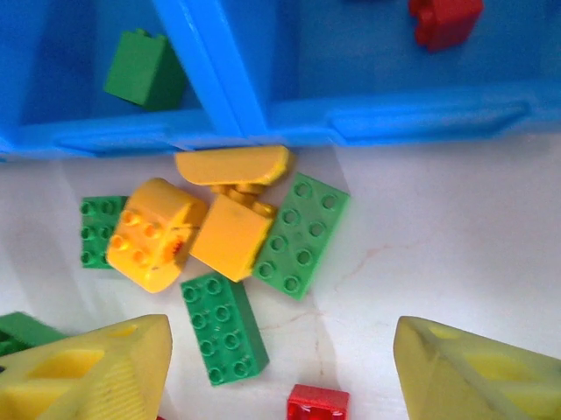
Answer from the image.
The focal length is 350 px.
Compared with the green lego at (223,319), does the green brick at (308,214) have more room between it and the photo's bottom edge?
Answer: Yes.
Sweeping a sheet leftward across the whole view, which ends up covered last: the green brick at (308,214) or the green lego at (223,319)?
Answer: The green lego.
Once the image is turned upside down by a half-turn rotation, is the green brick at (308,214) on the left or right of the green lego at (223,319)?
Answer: Left.
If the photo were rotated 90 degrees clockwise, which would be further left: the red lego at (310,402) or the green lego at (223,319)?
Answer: The red lego.
